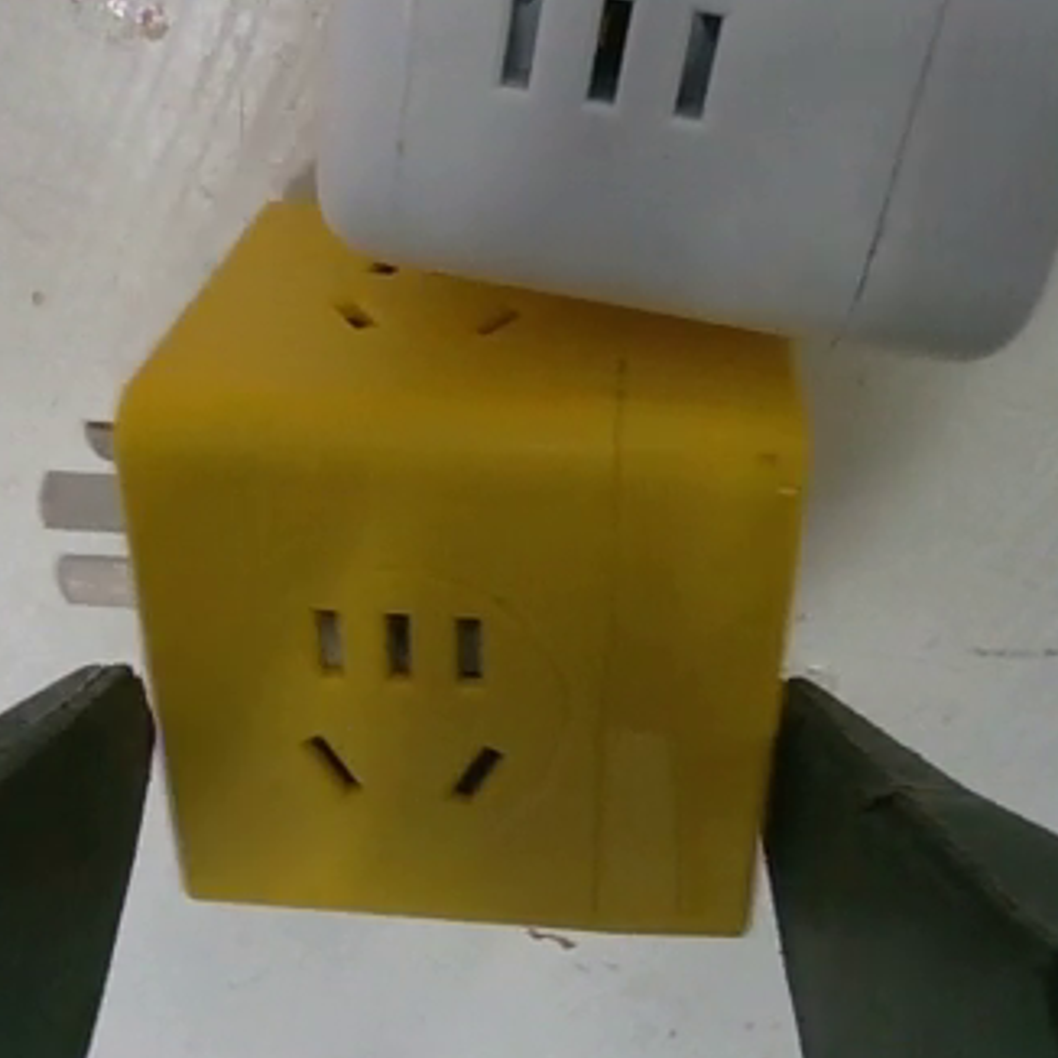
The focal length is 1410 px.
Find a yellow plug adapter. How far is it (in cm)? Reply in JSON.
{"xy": [459, 475], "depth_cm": 11.4}
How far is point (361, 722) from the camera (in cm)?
12.7
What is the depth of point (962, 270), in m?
0.10
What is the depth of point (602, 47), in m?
0.10
